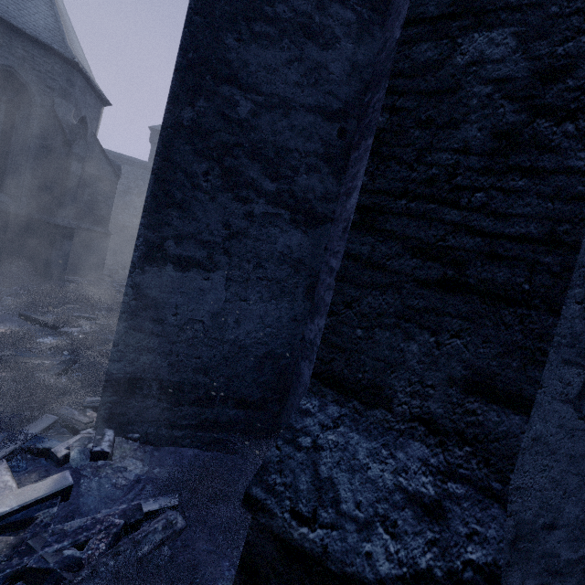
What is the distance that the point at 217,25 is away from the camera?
11.8 ft

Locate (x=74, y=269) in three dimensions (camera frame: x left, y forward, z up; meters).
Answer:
(9.40, 12.61, 1.00)

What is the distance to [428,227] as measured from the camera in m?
0.91

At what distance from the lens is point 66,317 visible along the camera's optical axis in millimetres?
7062

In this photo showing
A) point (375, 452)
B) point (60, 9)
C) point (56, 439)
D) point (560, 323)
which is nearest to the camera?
point (375, 452)

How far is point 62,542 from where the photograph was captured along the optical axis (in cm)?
238

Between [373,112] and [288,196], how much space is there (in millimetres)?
1460

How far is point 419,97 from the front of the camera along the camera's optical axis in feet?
3.15

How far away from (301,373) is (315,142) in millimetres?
3177

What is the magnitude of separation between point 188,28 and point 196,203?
2.05m

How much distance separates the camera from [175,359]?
391 centimetres

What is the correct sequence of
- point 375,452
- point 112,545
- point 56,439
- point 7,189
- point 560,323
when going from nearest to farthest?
point 375,452
point 560,323
point 112,545
point 56,439
point 7,189

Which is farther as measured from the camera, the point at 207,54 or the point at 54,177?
the point at 54,177

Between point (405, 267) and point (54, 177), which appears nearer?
point (405, 267)

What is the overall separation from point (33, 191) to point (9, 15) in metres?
4.76

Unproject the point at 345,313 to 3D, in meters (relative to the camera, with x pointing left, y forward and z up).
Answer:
(-0.18, 1.00, -0.07)

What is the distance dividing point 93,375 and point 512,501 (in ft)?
18.4

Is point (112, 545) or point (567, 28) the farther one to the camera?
point (112, 545)

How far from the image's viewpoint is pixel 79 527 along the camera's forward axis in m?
2.54

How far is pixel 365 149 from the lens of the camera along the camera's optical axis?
11.9 ft

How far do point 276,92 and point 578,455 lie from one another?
496 cm

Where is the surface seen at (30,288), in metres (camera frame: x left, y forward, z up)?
(7.40, 8.27, 0.12)

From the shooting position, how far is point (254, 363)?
4156 mm
